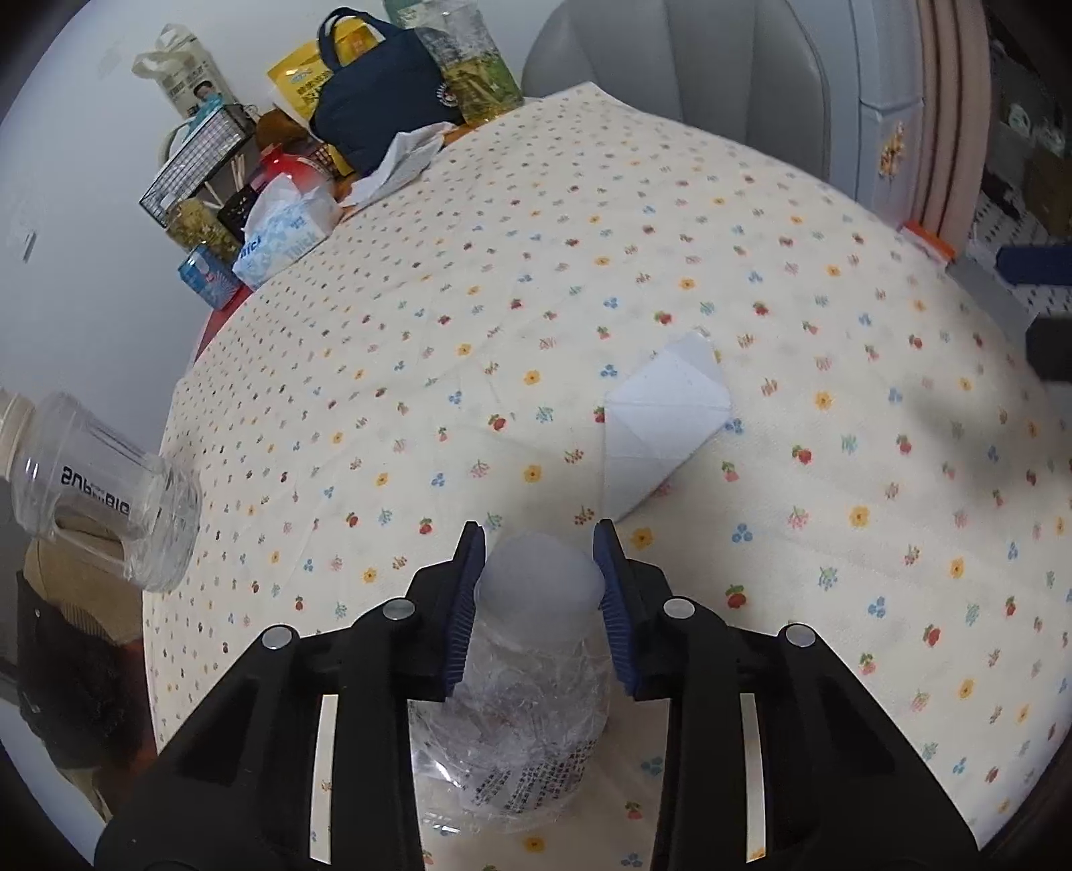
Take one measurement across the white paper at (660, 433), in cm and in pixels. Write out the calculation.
True span ≈ 3.5 cm
Opposite edges: (617, 388), (685, 460)
Span in pixels = √((685 − 617)² + (460 − 388)²) = 99 px
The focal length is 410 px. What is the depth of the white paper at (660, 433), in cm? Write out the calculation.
Distance = focal length × true span ÷ span in pixels = 410 × 3.5 ÷ 99 = 14.5 cm
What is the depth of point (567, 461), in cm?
16.2
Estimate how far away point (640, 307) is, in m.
0.19
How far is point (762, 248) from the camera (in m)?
0.18
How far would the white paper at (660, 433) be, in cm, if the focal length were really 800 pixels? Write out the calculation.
Distance = focal length × true span ÷ span in pixels = 800 × 3.5 ÷ 99 = 28.3 cm
